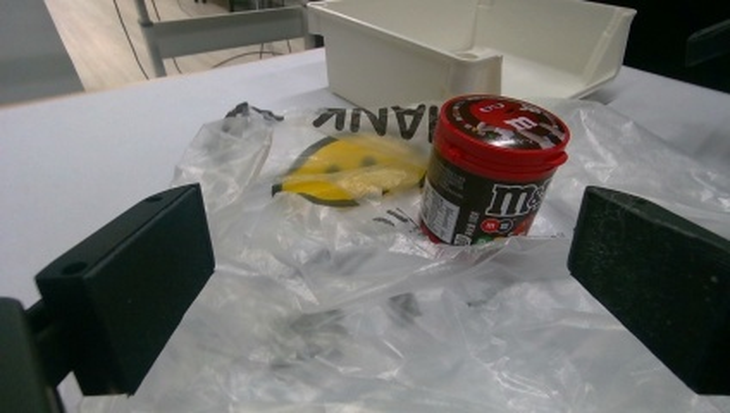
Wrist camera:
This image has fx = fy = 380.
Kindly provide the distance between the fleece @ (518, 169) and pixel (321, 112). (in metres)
I can't see the fleece here.
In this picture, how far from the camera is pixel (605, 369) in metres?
roughly 0.156 m
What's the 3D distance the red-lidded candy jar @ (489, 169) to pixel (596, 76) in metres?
roughly 0.352 m
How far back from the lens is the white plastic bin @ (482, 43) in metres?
roughly 0.523 m
